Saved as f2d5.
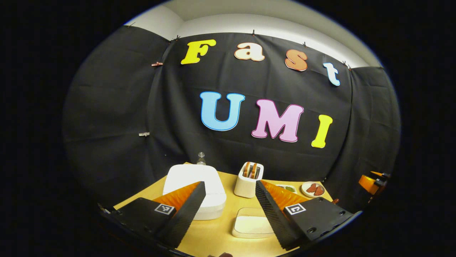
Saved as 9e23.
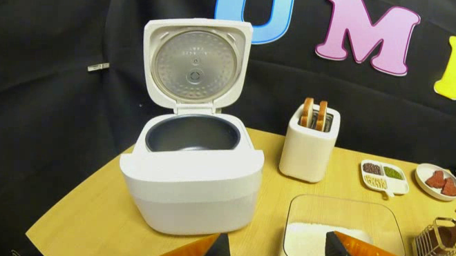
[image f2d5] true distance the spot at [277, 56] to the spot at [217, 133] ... 84.0 centimeters
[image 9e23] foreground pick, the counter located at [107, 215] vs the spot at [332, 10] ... the counter located at [107, 215]
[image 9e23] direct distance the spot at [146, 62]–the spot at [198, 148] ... 27.8 centimeters
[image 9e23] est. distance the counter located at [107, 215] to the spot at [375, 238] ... 58.2 centimeters
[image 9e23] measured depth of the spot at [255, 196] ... 35.0 centimeters
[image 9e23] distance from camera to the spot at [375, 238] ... 32.5 centimeters
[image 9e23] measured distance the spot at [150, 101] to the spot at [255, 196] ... 76.5 centimeters
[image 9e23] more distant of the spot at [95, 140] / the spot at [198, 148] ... the spot at [95, 140]
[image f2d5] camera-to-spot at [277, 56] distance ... 63.9 centimeters
